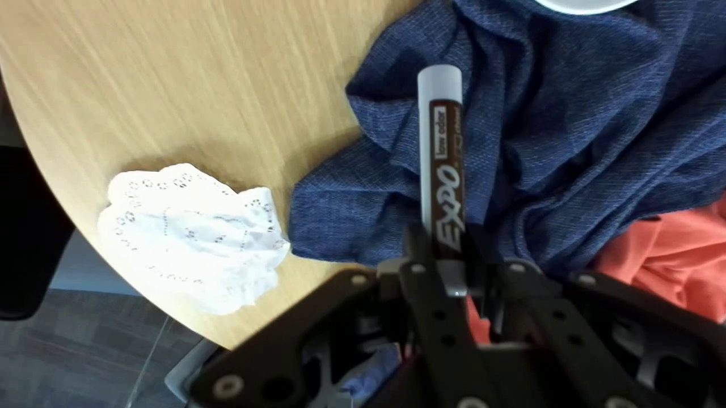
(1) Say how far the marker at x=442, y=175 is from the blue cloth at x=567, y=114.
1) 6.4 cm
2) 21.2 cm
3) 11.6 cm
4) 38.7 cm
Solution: 2
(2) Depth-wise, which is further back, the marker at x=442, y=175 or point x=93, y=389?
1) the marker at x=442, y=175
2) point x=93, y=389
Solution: 2
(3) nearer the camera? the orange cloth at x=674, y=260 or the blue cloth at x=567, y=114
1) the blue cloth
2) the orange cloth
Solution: 1
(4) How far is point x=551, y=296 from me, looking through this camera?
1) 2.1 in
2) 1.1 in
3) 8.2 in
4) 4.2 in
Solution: 4
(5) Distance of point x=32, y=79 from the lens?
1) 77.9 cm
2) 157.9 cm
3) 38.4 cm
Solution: 3
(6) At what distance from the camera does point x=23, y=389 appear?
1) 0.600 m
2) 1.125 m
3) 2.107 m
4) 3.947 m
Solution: 3
